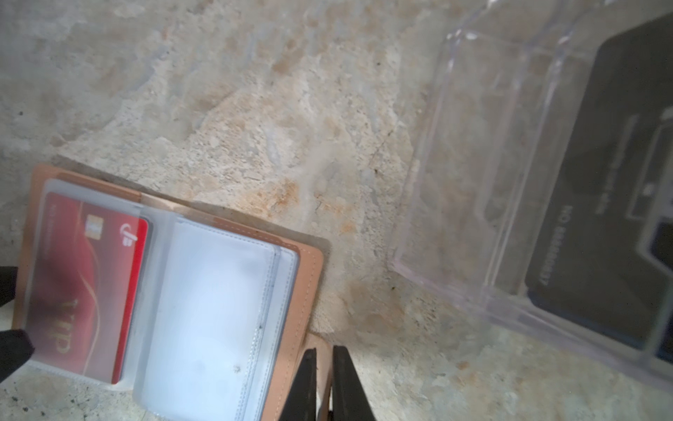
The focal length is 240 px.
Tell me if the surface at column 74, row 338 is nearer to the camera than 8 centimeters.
no

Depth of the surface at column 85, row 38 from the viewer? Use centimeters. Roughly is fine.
13 centimeters

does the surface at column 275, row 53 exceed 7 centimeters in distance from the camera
yes

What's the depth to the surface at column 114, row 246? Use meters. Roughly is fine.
0.12 meters

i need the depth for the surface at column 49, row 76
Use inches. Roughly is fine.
5 inches

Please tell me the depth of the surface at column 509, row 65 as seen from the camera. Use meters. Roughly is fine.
0.11 meters

